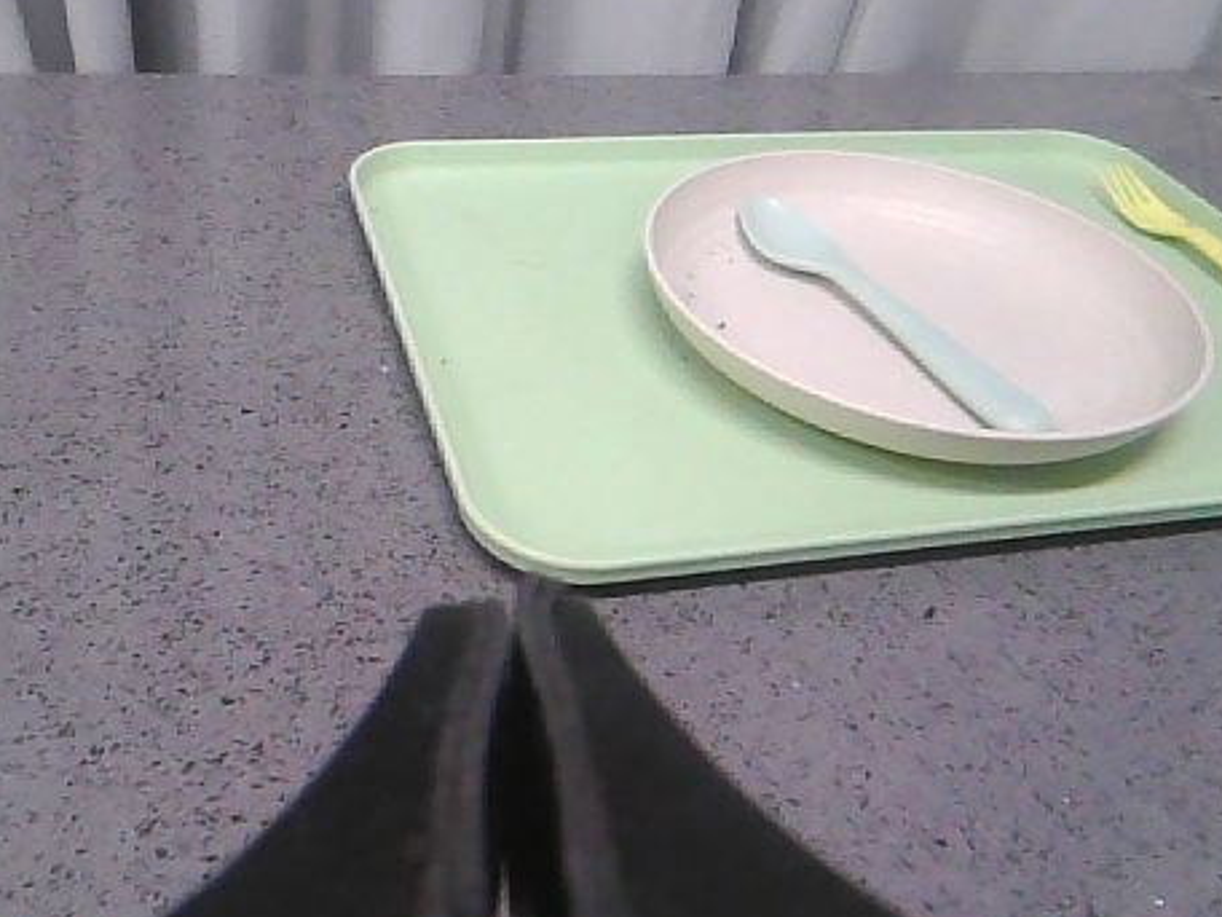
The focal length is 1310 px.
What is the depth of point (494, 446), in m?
0.414
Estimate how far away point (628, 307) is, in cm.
49.1
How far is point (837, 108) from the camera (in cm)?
67.5
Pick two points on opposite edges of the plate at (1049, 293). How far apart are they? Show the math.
Actual size ≈ 19.2 cm
Edges: (648, 240), (1204, 380)
Apparent size = √((1204 - 648)² + (380 - 240)²) = 573 px
